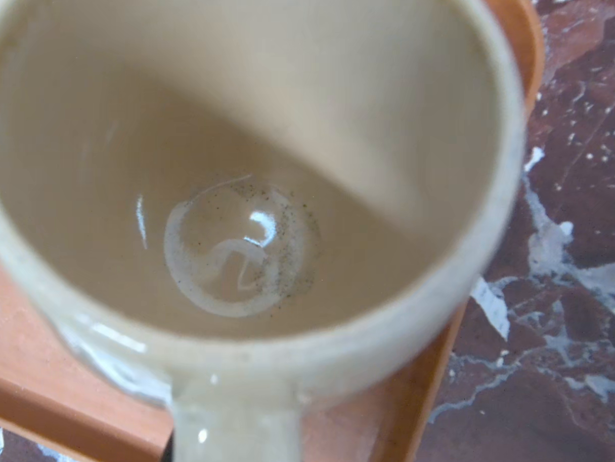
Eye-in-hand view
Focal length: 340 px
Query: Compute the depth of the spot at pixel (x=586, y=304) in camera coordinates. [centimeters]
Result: About 17.0 centimeters.
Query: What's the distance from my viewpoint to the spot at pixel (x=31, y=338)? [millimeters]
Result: About 126 millimeters.
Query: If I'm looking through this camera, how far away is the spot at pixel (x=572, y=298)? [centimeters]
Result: About 17.0 centimeters.
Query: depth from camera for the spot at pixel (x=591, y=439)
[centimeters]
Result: About 17.0 centimeters.
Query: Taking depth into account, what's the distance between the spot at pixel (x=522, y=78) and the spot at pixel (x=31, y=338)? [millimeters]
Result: About 223 millimeters.
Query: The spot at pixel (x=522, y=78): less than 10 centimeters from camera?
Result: No.
